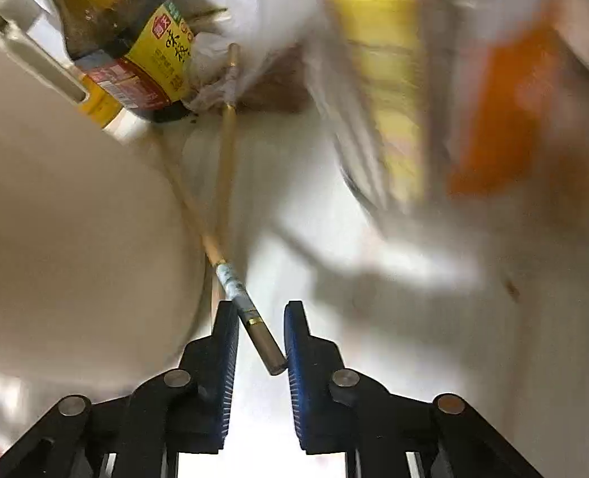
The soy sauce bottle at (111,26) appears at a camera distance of 17.4cm.
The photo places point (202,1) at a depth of 22.9cm.
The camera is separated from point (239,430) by 14.5cm.
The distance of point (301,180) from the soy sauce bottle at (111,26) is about 16.6cm.
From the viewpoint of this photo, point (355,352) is 14.1cm away.
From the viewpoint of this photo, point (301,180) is 18.4cm away.
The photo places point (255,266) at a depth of 17.4cm.
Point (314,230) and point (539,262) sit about 11.2cm from each other.
